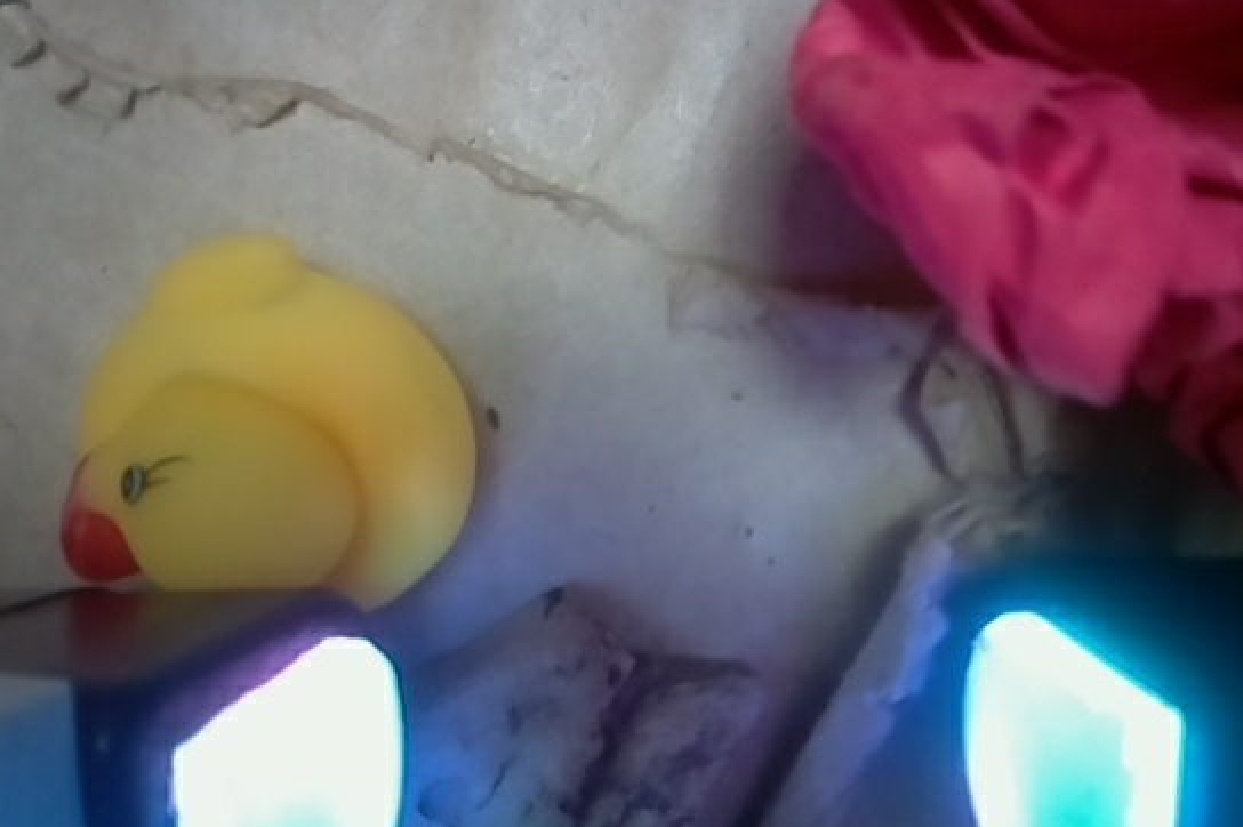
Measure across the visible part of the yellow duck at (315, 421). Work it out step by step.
Actual size: about 3.3 cm
Edges: (85, 400), (474, 437)
Size in the image = sqrt((474 - 85)^2 + (437 - 400)^2) = 391 px
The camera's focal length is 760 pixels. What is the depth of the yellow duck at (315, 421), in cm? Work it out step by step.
Distance from the camera = focal length * actual size / size in the image = 760 * 3.3 / 391 = 6.4 cm
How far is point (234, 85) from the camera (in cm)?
6.3
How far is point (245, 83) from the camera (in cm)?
6.3
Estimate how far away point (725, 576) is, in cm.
6.9
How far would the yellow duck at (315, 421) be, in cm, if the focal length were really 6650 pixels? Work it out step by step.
Distance from the camera = focal length * actual size / size in the image = 6650 * 3.3 / 391 = 56.1 cm
